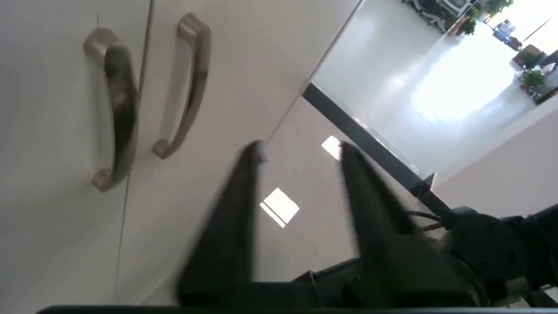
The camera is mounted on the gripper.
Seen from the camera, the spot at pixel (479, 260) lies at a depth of 25 cm.
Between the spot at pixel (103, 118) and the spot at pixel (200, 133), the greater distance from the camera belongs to the spot at pixel (200, 133).
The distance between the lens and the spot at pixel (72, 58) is 11 cm.
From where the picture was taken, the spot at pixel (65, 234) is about 18 cm away.
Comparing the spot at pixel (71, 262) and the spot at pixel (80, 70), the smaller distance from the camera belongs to the spot at pixel (80, 70).
